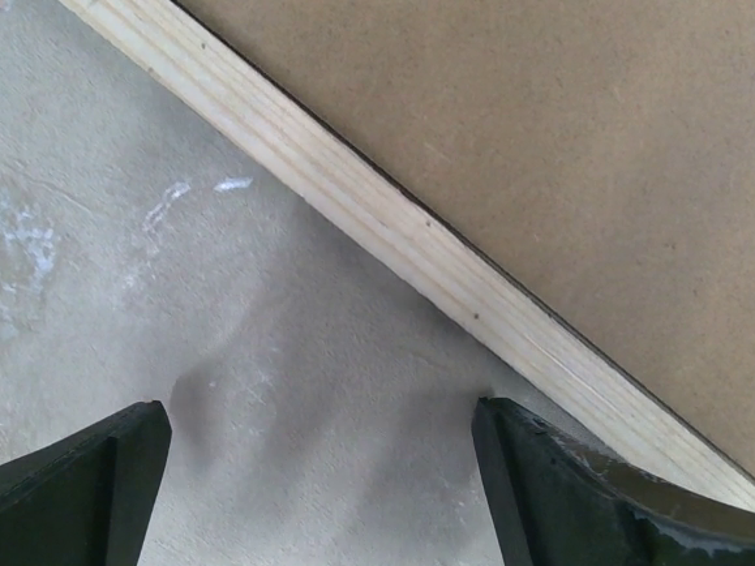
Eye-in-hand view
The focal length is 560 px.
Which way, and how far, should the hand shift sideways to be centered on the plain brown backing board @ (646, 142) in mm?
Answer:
76 mm to the right.
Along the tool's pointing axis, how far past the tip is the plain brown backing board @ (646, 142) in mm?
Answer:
~36 mm.
